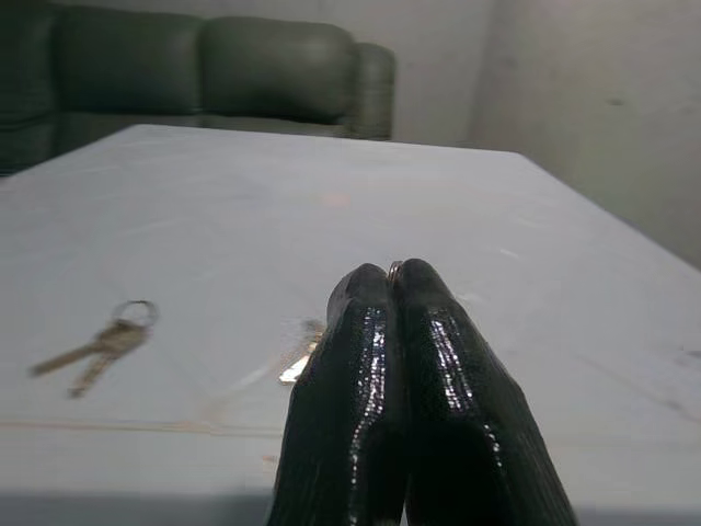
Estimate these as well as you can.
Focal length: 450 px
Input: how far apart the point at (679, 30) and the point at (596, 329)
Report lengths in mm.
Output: Estimated: 780 mm.
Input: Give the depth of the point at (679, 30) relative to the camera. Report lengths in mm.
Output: The point at (679, 30) sits about 795 mm away.
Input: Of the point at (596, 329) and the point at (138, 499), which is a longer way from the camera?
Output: The point at (596, 329) lies farther out.
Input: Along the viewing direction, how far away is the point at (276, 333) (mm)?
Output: Roughly 283 mm from the viewpoint.
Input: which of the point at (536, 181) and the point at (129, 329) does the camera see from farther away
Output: The point at (536, 181) lies farther out.
